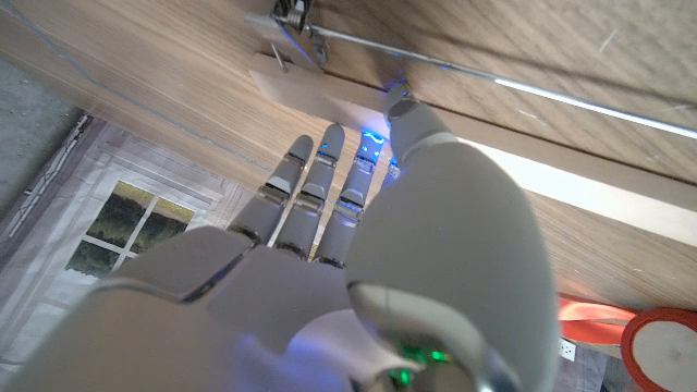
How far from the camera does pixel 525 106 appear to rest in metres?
0.115

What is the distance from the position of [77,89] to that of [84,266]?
32.8 cm

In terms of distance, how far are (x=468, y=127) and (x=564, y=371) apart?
103.2 cm

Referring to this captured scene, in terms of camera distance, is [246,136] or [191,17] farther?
[246,136]

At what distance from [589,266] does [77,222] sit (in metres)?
0.847

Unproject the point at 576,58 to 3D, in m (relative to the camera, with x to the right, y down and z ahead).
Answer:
(0.084, -0.051, 0.090)

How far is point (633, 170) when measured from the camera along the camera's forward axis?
11.7 centimetres

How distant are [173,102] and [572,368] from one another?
119.7cm

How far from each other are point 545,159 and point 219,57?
0.211 m

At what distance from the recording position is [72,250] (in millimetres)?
497

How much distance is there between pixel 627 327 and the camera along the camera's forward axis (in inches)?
11.28

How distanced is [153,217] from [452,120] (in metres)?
0.652

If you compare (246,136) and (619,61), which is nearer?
(619,61)

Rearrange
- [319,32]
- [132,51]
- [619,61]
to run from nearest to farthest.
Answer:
[619,61]
[319,32]
[132,51]

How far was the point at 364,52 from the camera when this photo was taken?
0.123 meters

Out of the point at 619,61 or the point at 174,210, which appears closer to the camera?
the point at 619,61

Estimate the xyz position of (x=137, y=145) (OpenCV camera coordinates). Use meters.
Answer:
(-0.488, -0.124, 0.549)

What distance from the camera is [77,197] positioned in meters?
0.509

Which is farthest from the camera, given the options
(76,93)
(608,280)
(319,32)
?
(76,93)

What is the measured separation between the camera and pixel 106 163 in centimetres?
53.0

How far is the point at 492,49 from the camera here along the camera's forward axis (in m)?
0.099

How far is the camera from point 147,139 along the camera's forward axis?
0.533 metres

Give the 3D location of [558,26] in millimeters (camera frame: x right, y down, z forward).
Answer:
(72, -57, 84)
